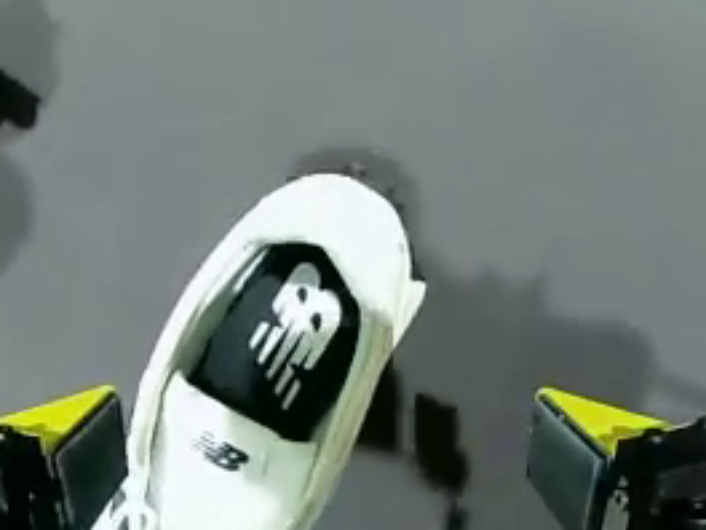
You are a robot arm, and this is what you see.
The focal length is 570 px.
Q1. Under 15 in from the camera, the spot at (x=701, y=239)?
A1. yes

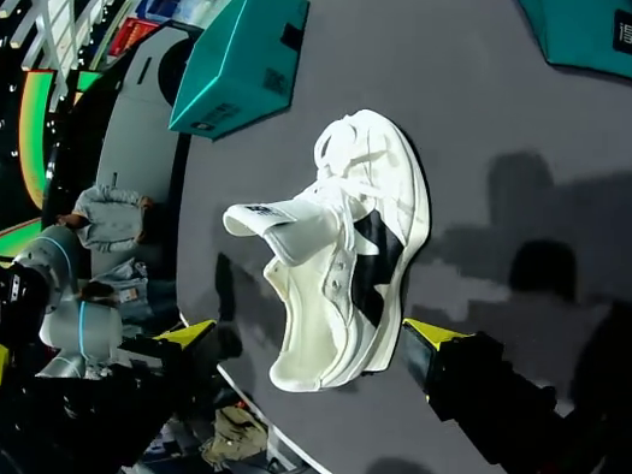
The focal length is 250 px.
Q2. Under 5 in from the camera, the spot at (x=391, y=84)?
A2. no

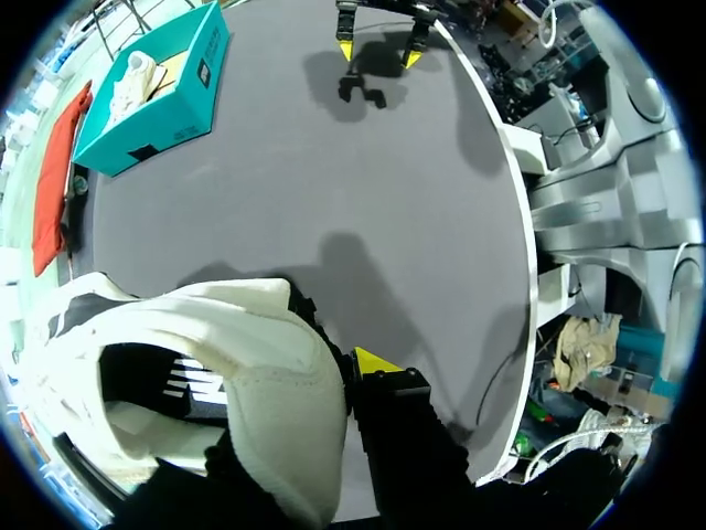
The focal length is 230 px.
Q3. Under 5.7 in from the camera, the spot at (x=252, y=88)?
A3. no

